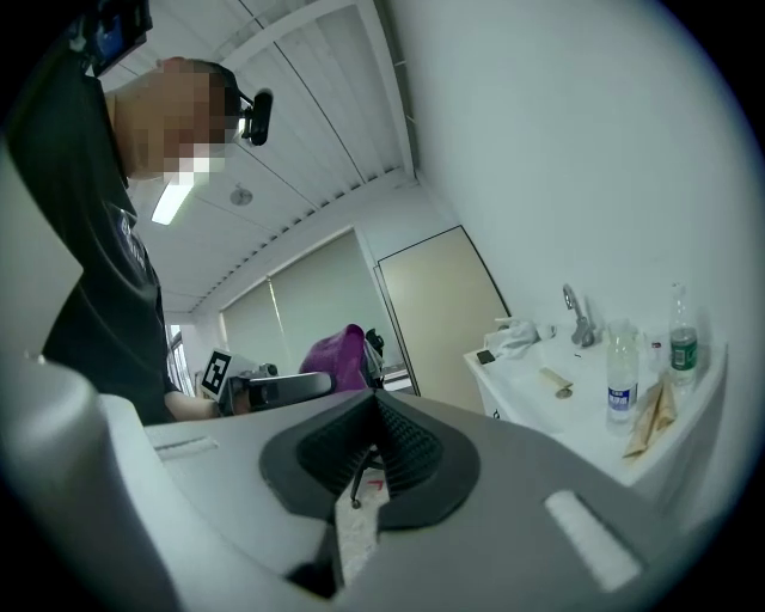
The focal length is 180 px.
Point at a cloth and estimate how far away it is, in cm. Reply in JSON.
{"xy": [338, 355], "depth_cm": 20.2}
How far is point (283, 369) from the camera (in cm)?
263.7
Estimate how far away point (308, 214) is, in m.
2.306
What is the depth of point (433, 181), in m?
1.740
